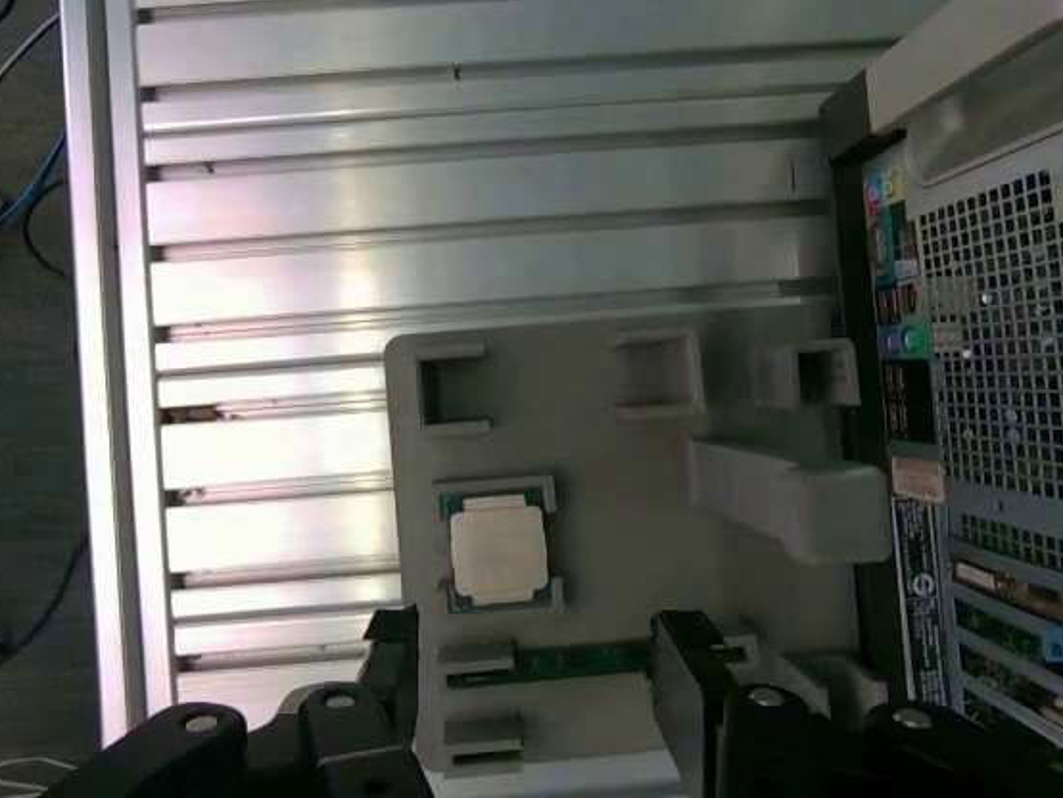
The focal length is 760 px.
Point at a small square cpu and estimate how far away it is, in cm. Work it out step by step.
Pixel: (496, 515)
Edge pixels: (496, 480), (503, 607)
Size in the image = √((503 - 496)² + (607 - 480)²) = 127 px
True size ≈ 5.7 cm
Depth = focal length × true size / size in the image = 760 × 5.7 / 127 = 34.1 cm
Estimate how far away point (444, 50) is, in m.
0.373
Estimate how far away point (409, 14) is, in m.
0.373
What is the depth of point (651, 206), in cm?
37.3
